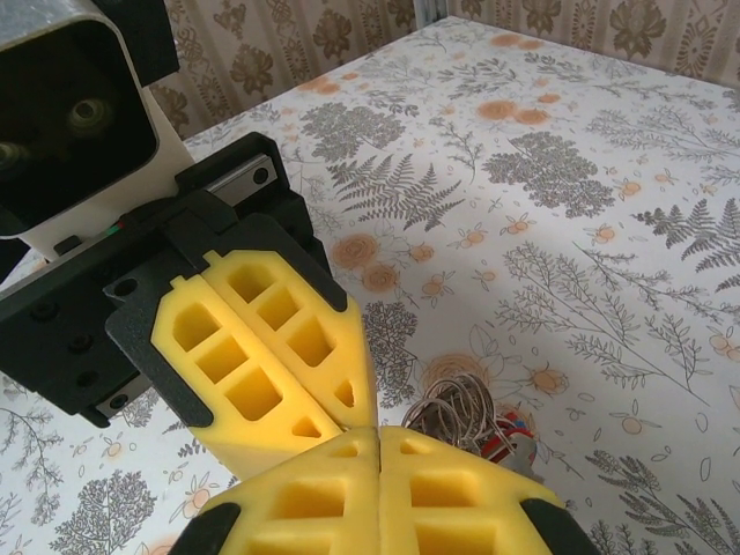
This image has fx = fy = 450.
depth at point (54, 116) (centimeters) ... 9.0
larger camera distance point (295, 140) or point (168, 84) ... point (168, 84)
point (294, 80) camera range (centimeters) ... 72.0
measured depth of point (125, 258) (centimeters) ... 12.4
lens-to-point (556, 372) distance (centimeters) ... 26.9
